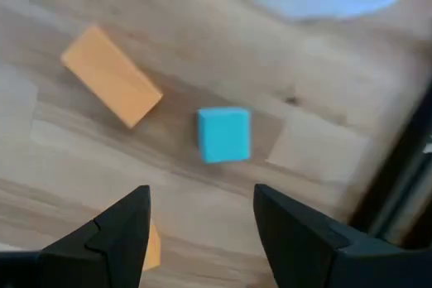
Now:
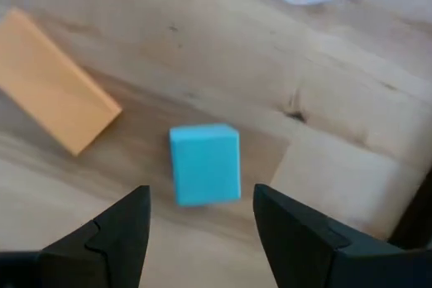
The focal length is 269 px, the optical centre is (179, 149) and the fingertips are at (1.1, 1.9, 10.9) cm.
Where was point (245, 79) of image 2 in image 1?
[254, 73]
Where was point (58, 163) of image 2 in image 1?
[115, 135]
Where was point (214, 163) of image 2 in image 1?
[231, 131]
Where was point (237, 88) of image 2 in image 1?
[248, 80]
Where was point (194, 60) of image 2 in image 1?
[217, 58]
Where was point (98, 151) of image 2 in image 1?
[144, 126]
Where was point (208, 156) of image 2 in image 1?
[228, 127]
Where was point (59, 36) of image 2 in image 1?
[120, 42]
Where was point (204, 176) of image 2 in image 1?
[224, 141]
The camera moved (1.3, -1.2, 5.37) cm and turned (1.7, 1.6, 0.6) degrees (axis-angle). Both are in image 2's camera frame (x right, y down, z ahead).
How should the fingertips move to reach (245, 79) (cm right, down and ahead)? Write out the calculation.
Match in image 1: (254, 73)
Lens distortion: small
Without the rotation = (254, 73) rotated by (-1.7, -1.6, -0.6) degrees = (245, 81)
Parallax in y = 81 − 79 = 2 px, too small to triangulate
Estimated depth ≈ 14.7 cm
Right of the camera = (x − centre x) × depth / focal length = (245 − 179) × 14.7 / 269 = 3.6 cm
Down from the camera = (y − centre y) × depth / focal length = (79 − 149) × 14.7 / 269 = -3.8 cm
From the fingertips = (right, down, depth) − fingertips = (3.6, -3.8, 14.7) − (1.1, 1.9, 10.9) = (2.5, -5.7, 3.8) cm
Between the fingers? no
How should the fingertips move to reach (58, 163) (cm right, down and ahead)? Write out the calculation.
Match in image 1: (115, 135)
Lens distortion: small
Without the rotation = (115, 135) rotated by (-1.7, -1.6, -0.6) degrees = (107, 144)
Parallax in x = 107 − 58 = 49 px
Pixels from centre = 107 − 179 = -72 px
Depth = (focal length × move right − pixels from centre × move ahead) / parallax = (269 × 1.3 − (-72) × 5.37) / 49 = (349.7 − (-386.64)) / 49 = 736.34 / 49 = 15.0 cm
Right of the camera = (x − centre x) × depth / focal length = (58 − 179) × 15.0 / 269 = -6.7 cm
Down from the camera = (y − centre y) × depth / focal length = (163 − 149) × 15.0 / 269 = 0.8 cm
From the fingertips = (right, down, depth) − fingertips = (-6.7, 0.8, 15.0) − (1.1, 1.9, 10.9) = (-7.8, -1.1, 4.1) cm
Between the fingers? no
